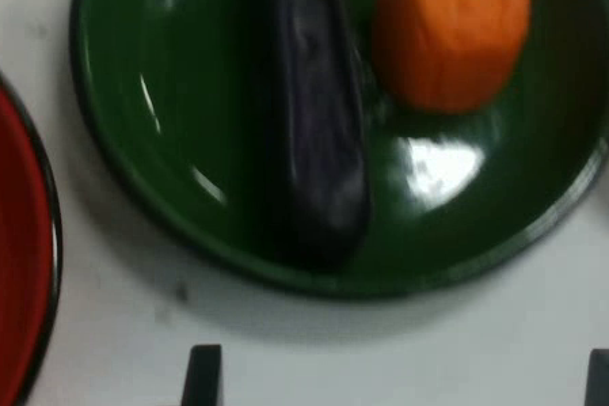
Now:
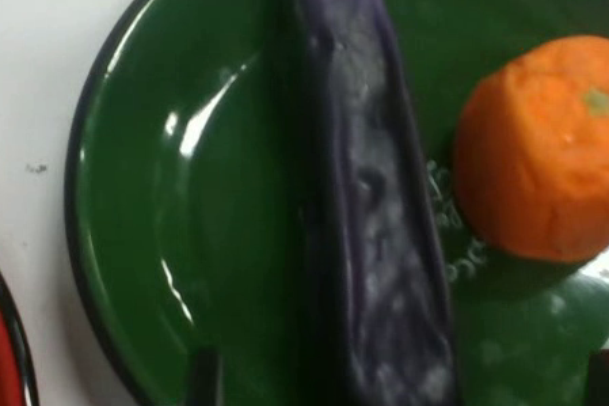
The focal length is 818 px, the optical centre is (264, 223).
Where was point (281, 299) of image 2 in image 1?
[237, 136]
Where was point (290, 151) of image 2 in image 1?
[244, 22]
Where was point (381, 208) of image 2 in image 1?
[317, 60]
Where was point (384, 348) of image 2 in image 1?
[316, 160]
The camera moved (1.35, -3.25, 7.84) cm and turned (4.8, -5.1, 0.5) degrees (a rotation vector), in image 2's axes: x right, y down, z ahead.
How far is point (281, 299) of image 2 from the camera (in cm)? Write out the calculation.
Match in image 1: (237, 136)
Lens distortion: small
With the camera's turn undone = (237, 136) rotated by (-4.8, 5.1, -0.5) degrees = (309, 205)
Shift in y = 205 - 299 = -94 px
Pixels from centre = 205 - 223 = -18 px
Depth = (focal length × move down - pixels from centre × move ahead) / shift = (818 × (-3.25) - (-18) × 7.84) / (-94) = (-2658.5 - (-141.12)) / (-94) = -2517.38 / (-94) = 26.8 cm
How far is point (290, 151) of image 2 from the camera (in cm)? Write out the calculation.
Match in image 1: (244, 22)
Lens distortion: small
With the camera's turn undone = (244, 22) rotated by (-4.8, 5.1, -0.5) degrees = (315, 93)
Shift in y = 93 - 151 = -58 px
Pixels from centre = 93 - 223 = -130 px
Depth = (focal length × move down - pixels from centre × move ahead) / shift = (818 × (-3.25) - (-130) × 7.84) / (-58) = (-2658.5 - (-1019.2)) / (-58) = -1639.3 / (-58) = 28.3 cm
